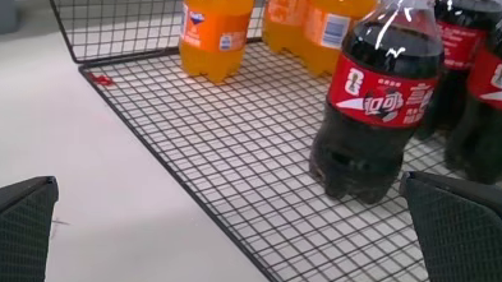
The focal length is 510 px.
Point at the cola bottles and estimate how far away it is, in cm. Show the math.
Pixel: (382, 93)
Endpoints: (336, 64), (434, 93)
Size in the image = sqrt((434 - 336)**2 + (93 - 64)**2) = 102 px
Physical size ~ 6.7 cm
Distance from the camera = focal length * physical size / size in the image = 510 * 6.7 / 102 = 33.5 cm
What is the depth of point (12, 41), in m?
0.516
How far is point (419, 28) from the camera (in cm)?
31.3
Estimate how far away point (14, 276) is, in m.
0.079
